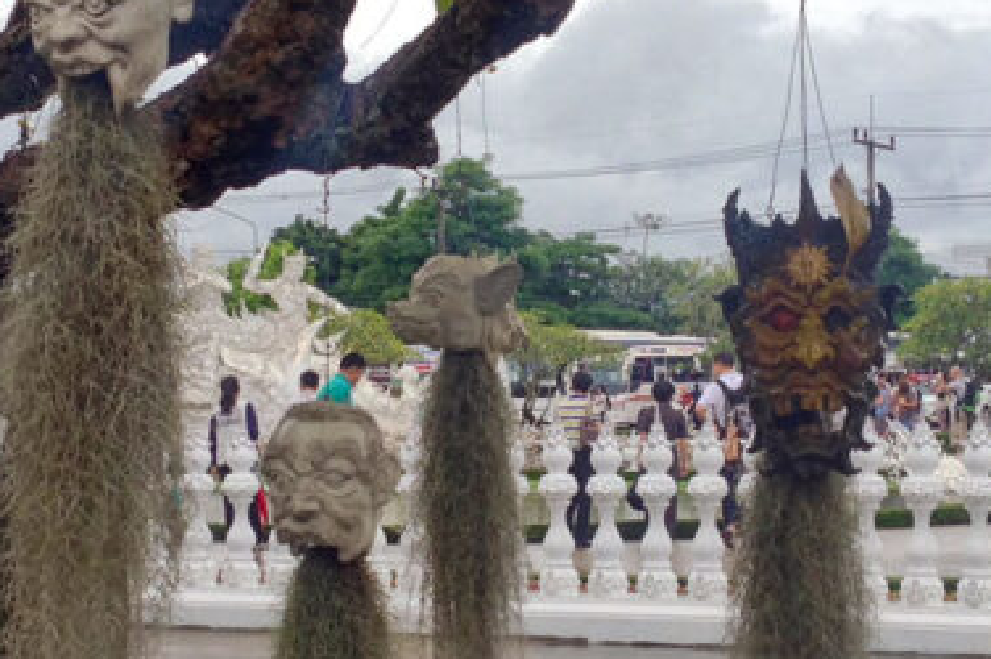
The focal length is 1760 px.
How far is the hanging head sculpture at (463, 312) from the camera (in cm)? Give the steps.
Edge pixels: (389, 312), (517, 312)
Actual size ≈ 23.8 cm
Size in pixels = 517 − 389 = 128 px
Distance from the camera = focal length × actual size ÷ size in pixels = 1760 × 23.8 ÷ 128 = 327.2 cm
